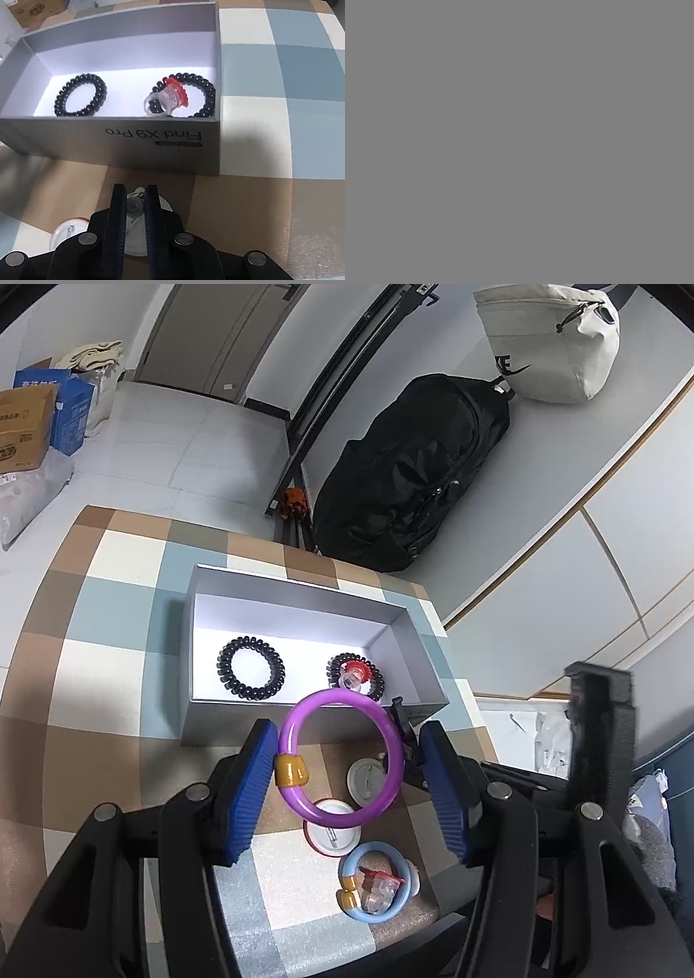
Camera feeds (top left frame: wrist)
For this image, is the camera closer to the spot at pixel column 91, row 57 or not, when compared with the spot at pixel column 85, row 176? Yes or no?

no

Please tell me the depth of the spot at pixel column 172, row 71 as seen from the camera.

around 0.198 m

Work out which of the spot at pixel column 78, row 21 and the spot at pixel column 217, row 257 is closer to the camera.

the spot at pixel column 217, row 257

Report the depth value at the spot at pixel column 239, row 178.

around 0.147 m

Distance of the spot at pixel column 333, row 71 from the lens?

around 0.168 m

